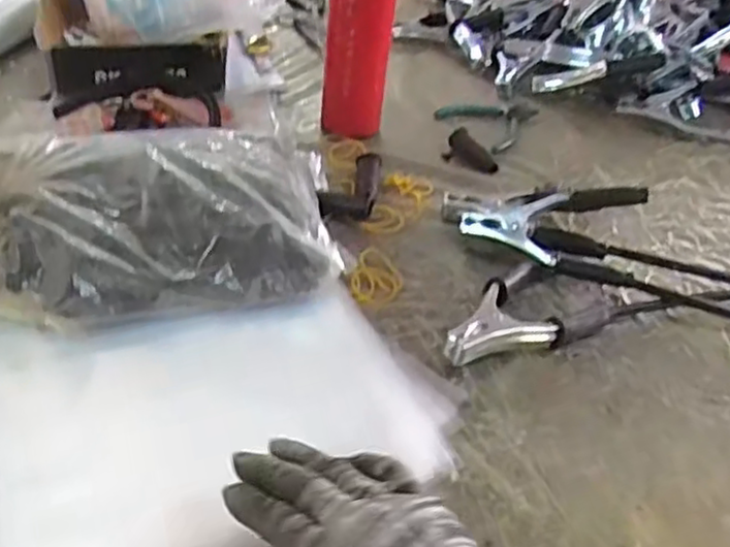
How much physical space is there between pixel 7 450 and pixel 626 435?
40.0 centimetres

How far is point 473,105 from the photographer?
0.824 meters

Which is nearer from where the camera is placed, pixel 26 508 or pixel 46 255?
pixel 26 508

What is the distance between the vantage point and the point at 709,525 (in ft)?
1.441

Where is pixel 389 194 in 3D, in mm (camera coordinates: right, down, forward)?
(23, -74, 669)

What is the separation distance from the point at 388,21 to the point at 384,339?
334mm

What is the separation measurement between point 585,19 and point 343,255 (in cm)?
57.8

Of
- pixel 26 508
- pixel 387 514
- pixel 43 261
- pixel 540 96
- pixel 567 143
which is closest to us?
pixel 387 514

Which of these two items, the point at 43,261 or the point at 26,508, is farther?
the point at 43,261

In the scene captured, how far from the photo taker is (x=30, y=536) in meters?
0.381

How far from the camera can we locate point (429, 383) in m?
0.494

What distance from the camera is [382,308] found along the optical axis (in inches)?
21.97

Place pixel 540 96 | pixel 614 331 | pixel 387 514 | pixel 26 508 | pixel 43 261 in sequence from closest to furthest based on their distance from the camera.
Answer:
pixel 387 514, pixel 26 508, pixel 43 261, pixel 614 331, pixel 540 96

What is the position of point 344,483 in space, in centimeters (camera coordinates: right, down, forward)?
(-1.1, 10.6, 35.6)

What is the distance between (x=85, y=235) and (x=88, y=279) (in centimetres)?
3.5

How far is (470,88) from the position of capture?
0.877 metres

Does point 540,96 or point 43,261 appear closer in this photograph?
point 43,261

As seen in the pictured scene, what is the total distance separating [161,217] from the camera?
51.8 centimetres

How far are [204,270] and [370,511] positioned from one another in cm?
24.0

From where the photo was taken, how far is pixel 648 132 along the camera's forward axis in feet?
2.732

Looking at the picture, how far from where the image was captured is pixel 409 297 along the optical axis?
572mm

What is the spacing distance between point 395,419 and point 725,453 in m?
0.219

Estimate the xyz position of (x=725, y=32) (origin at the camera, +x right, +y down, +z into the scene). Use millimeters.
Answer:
(426, -286, 869)
